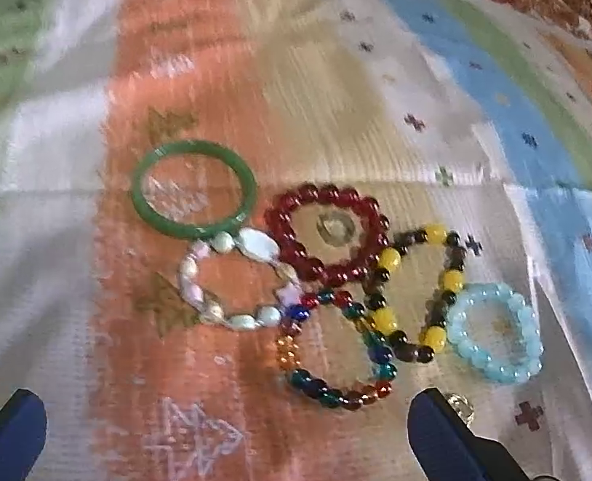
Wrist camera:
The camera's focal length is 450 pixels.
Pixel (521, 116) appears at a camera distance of 41.2 cm.
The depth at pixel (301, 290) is 23.4 cm.
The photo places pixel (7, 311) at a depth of 18.2 cm.
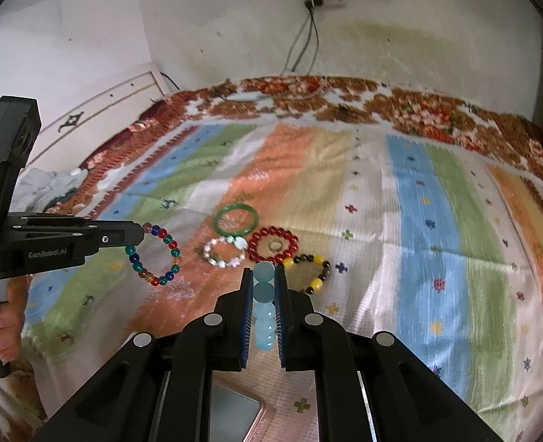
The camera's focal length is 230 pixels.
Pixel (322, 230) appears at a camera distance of 33.1 cm.
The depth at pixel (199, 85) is 104.0 cm.
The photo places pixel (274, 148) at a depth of 53.4 cm.
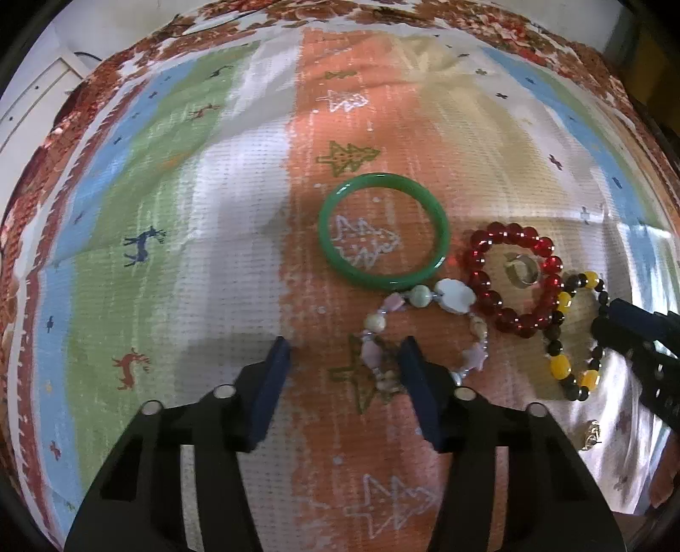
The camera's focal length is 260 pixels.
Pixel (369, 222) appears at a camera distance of 14.3 cm.
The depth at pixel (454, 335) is 12.0 cm.
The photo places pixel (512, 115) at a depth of 18.8 cm.
